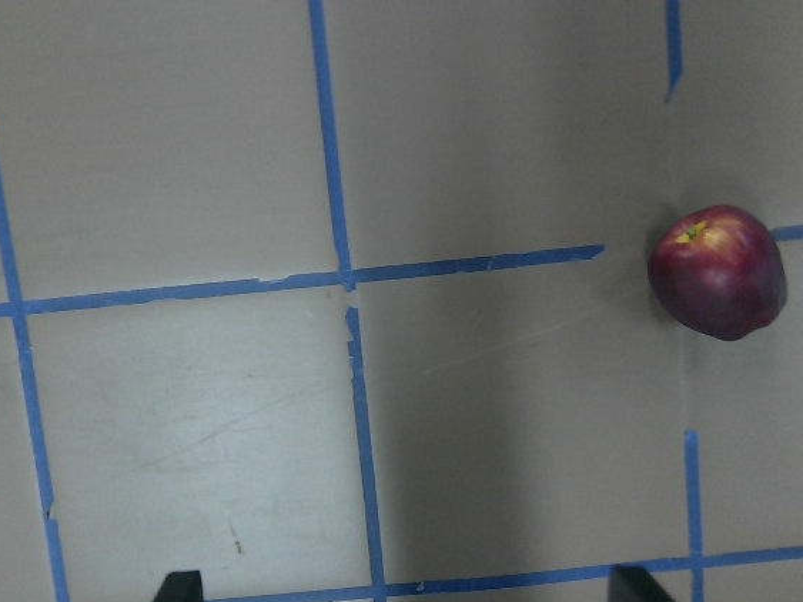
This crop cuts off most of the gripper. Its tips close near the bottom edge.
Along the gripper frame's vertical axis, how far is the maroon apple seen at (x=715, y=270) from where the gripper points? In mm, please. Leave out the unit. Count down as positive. -75
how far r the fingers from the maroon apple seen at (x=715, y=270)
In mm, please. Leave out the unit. 340
